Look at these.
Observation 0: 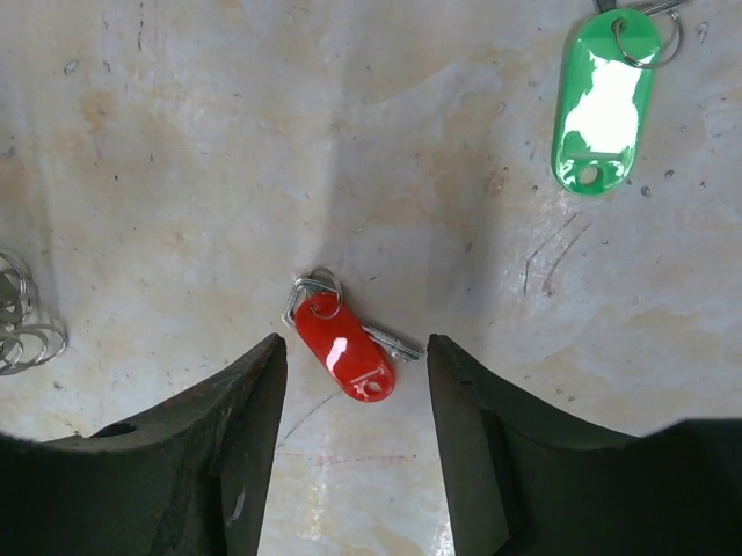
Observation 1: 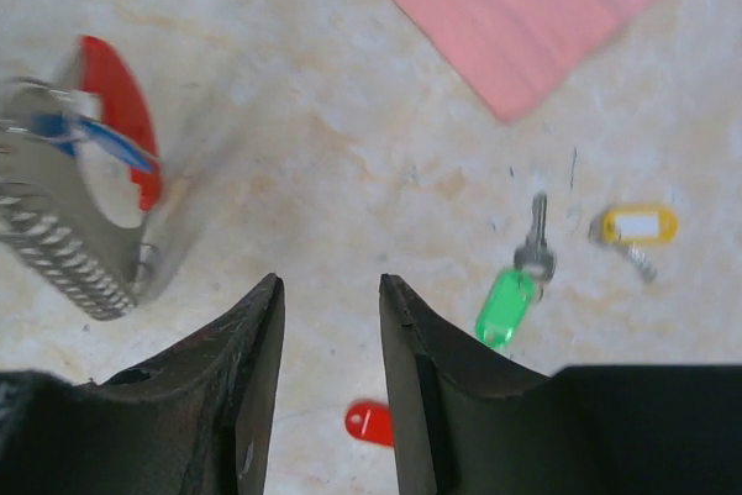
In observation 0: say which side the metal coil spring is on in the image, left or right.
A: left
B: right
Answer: A
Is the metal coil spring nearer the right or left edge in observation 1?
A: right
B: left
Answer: B
